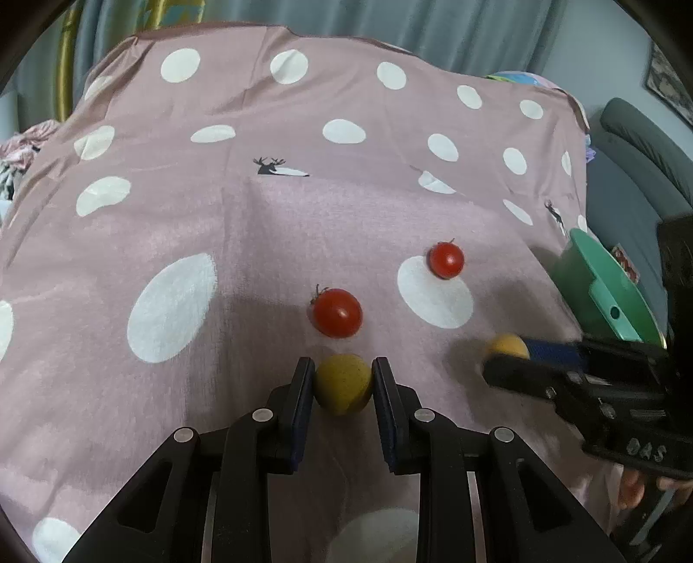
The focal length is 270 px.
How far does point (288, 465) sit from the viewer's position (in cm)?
6.5

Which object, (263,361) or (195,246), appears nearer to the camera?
(263,361)

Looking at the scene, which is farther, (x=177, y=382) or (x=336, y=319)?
(x=336, y=319)

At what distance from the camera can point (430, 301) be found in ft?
0.640

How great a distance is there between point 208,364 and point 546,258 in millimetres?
424

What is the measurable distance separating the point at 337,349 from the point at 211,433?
90 mm

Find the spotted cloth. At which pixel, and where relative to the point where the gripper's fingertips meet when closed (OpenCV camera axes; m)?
[217,217], offset (-0.087, -0.089, 0.033)

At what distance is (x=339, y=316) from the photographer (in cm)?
14.3

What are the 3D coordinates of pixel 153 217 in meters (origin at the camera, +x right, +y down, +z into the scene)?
(-0.154, -0.063, 0.169)

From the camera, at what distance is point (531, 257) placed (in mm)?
228

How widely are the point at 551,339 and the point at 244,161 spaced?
1.190ft

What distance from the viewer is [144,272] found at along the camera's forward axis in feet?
0.464

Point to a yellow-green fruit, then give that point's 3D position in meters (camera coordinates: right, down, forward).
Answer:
[343,383], at (0.000, 0.036, 0.104)

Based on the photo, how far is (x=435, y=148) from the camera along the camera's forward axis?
0.425 meters

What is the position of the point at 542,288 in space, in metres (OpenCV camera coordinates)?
(0.189, -0.007, 0.205)

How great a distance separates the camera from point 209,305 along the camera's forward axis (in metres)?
0.115

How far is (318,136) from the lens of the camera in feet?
1.158

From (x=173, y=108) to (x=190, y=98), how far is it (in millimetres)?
32

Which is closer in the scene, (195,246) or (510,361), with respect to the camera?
(510,361)
